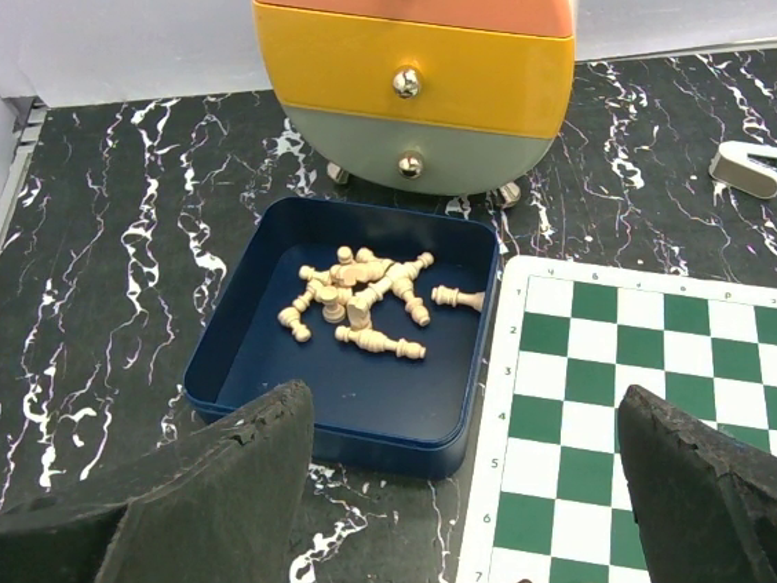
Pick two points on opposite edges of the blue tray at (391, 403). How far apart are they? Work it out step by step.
Physical size ≈ 19.8 cm
Edge pixels: (316, 460), (364, 205)
Size in pixels = sqrt((364 - 316)^2 + (460 - 205)^2) = 259 px
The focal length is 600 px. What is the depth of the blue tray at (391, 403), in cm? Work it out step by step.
Depth = focal length * physical size / size in pixels = 600 * 19.8 / 259 = 45.9 cm
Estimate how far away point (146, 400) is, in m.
0.427
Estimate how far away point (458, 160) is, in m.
0.480
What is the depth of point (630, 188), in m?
0.558
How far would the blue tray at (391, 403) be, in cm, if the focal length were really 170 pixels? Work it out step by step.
Depth = focal length * physical size / size in pixels = 170 * 19.8 / 259 = 13.0 cm
